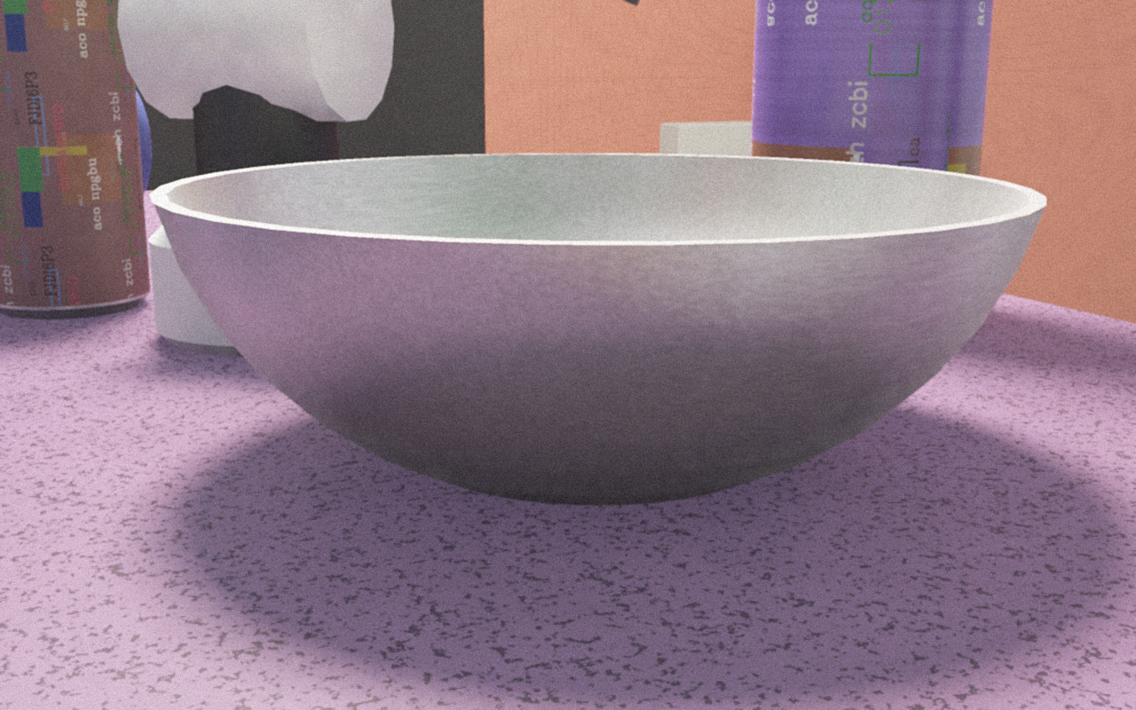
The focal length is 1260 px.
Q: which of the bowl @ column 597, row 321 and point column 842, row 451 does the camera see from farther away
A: point column 842, row 451
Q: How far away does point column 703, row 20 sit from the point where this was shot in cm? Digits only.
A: 312.5
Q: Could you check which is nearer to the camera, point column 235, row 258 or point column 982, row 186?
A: point column 235, row 258
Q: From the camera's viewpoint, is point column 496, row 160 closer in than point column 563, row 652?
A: no
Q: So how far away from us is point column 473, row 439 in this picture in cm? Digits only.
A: 21.4
